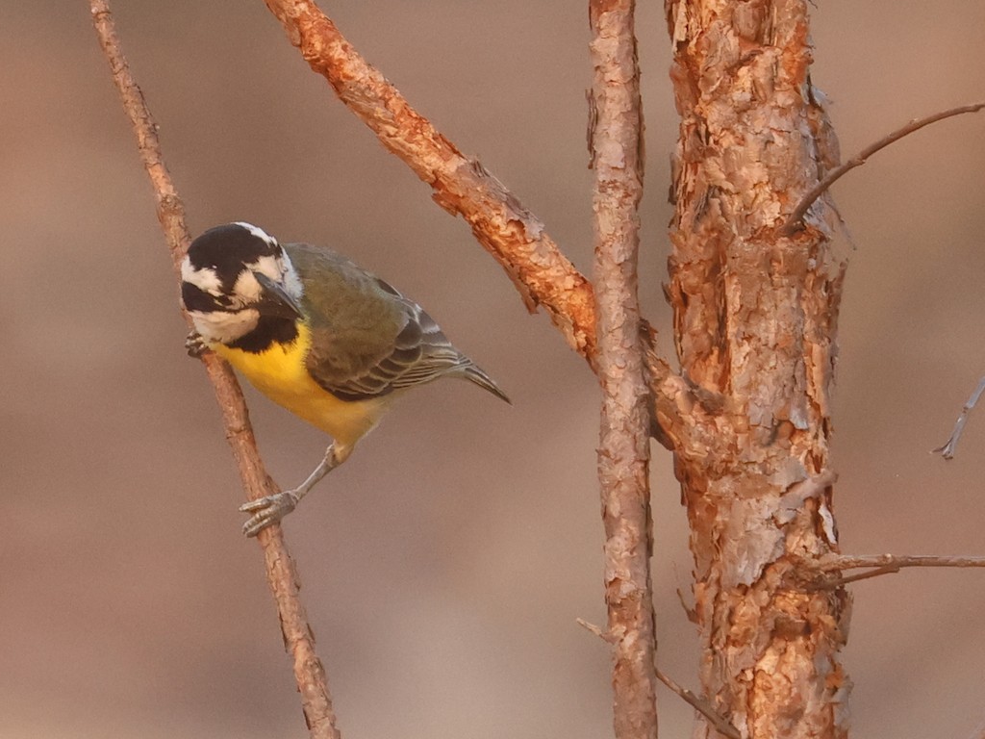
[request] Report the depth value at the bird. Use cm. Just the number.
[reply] 73.1
